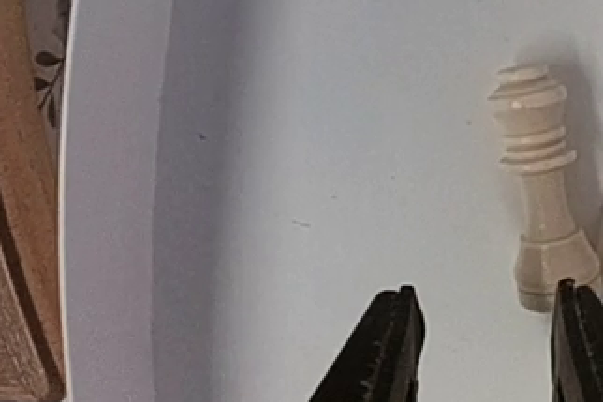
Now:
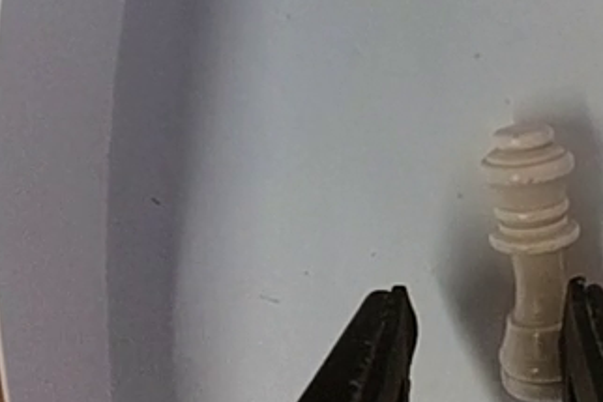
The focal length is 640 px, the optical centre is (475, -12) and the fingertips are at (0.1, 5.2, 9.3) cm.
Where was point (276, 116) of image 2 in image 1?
[311, 58]
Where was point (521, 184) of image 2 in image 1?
[522, 110]
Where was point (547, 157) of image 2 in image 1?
[543, 87]
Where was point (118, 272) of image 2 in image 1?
[169, 201]
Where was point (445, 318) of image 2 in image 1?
[458, 238]
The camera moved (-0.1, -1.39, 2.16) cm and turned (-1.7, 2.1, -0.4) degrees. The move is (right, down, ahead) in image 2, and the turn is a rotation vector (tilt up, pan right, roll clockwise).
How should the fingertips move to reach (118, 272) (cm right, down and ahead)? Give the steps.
In image 1: (169, 201)
Lens distortion: too large to triangulate
Depth by eye ≈ 10.5 cm
Right of the camera ≈ -7.1 cm
Down from the camera ≈ 5.7 cm
From the fingertips = (right, down, depth) - fingertips = (-7.1, 5.7, 10.5) - (0.1, 5.2, 9.3) = (-7.2, 0.5, 1.2) cm
Between the fingers? no
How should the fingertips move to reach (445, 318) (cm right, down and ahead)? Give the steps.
In image 1: (458, 238)
Lens distortion: too large to triangulate
Depth by eye ≈ 10.8 cm
Right of the camera ≈ -0.6 cm
Down from the camera ≈ 6.1 cm
From the fingertips = (right, down, depth) - fingertips = (-0.6, 6.1, 10.8) - (0.1, 5.2, 9.3) = (-0.7, 0.9, 1.5) cm
Between the fingers? maybe
